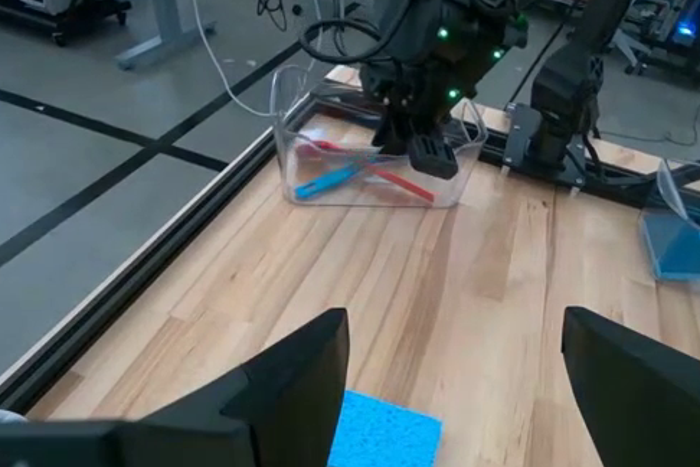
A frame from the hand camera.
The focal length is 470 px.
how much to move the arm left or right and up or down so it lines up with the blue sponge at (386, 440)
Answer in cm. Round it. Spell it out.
left: three centimetres, then down: twenty-one centimetres
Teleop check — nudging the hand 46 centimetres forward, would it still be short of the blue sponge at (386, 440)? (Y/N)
N
